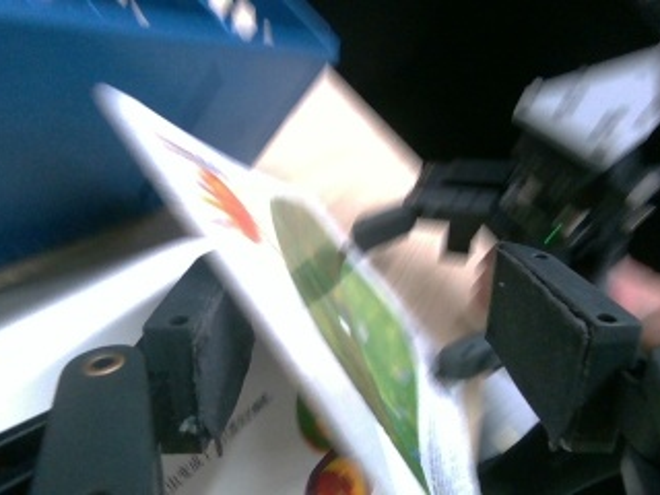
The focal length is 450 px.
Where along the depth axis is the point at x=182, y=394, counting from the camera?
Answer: 2.7 in.
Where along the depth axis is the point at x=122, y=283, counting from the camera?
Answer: 6.8 in.
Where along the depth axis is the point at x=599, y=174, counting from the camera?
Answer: 8.4 in.
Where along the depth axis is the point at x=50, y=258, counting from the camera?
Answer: 6.2 in.
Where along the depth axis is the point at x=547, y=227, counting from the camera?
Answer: 9.4 in.
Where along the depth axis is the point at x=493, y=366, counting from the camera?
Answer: 8.1 in.
